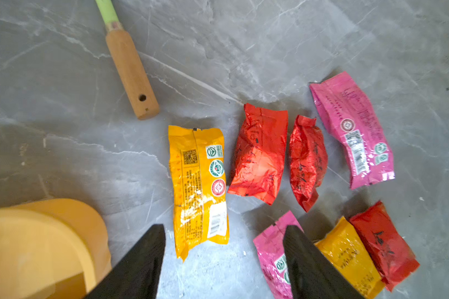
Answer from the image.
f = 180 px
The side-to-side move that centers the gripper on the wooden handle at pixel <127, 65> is 87 millimetres to the left.
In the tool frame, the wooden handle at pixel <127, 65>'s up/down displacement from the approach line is 62 millimetres up.
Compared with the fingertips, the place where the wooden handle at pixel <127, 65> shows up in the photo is higher.
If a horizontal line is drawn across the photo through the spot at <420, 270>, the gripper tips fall above it.
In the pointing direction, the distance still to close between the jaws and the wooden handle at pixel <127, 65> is 116 millimetres.
